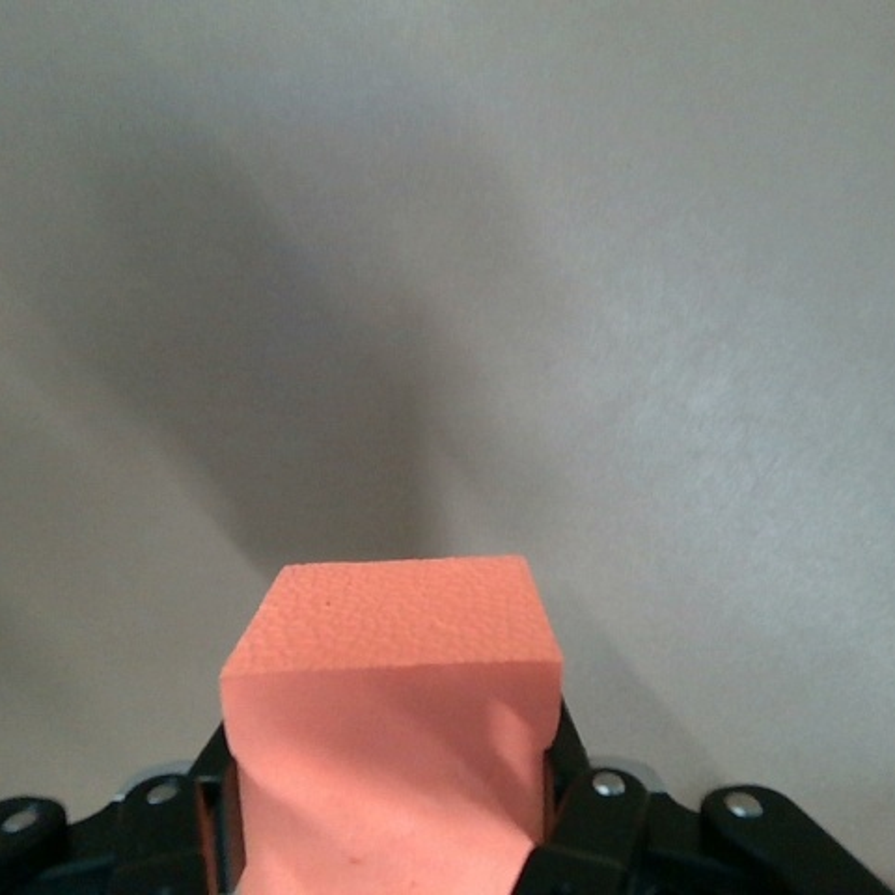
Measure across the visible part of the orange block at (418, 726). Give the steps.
Actual span ~ 5.9 cm
Endpoints: (226, 726), (556, 726)
Span in the image = 556 - 226 = 330 px
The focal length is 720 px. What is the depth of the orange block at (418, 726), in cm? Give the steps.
Distance from the camera = focal length * actual span / span in the image = 720 * 5.9 / 330 = 12.9 cm
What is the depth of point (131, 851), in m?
0.097
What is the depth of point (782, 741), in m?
0.262
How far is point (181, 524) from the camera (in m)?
0.262
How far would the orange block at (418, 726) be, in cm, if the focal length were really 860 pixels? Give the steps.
Distance from the camera = focal length * actual span / span in the image = 860 * 5.9 / 330 = 15.4 cm
